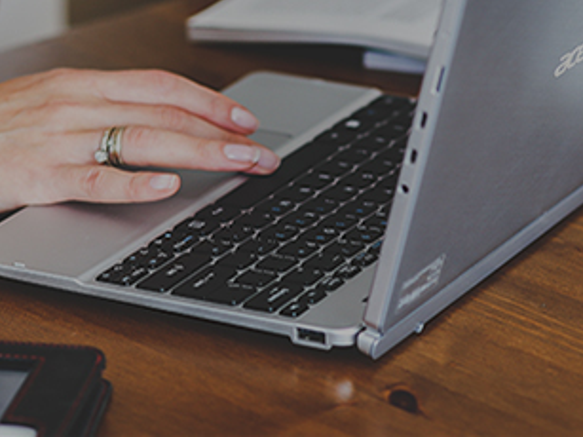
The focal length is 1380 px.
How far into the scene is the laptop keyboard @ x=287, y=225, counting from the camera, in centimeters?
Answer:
Around 56.7 cm.
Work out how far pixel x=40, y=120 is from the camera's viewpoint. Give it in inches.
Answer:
Somewhere near 25.2 in.
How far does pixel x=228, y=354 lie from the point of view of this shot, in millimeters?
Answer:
497 mm from the camera.
